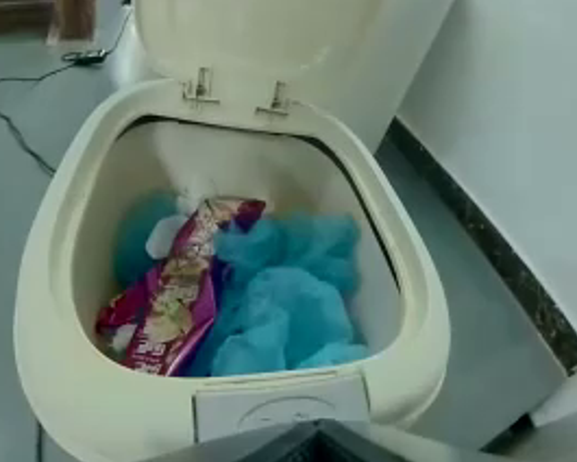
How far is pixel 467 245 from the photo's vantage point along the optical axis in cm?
99.3

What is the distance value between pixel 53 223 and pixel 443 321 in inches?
8.08

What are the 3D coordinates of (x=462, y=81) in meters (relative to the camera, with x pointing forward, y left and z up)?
(1.035, -0.607, 0.545)

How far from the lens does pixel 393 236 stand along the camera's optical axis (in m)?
0.207

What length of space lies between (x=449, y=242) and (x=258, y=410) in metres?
1.020

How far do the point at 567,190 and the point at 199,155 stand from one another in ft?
3.110

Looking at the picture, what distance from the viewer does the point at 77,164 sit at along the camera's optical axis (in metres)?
0.176

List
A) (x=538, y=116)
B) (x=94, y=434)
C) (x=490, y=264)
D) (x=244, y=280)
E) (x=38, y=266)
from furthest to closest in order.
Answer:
(x=490, y=264) > (x=538, y=116) > (x=244, y=280) > (x=38, y=266) > (x=94, y=434)

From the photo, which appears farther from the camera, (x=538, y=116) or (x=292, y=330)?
(x=538, y=116)

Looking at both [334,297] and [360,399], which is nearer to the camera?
[360,399]

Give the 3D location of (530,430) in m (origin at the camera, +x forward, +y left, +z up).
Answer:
(0.732, -0.721, -0.594)

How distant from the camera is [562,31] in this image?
0.684 metres

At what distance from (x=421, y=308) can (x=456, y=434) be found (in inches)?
23.75

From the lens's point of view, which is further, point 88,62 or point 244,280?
point 88,62

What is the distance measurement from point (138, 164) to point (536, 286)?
1036 mm

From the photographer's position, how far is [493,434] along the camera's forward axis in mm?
562

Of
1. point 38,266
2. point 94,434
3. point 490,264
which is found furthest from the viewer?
point 490,264

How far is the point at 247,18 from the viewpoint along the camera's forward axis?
253 mm

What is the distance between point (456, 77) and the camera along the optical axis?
1.058 meters

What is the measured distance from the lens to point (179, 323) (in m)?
0.238

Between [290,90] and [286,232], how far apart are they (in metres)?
0.129

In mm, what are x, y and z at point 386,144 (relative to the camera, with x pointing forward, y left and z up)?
(1344, -410, 371)

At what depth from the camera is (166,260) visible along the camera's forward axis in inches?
11.16
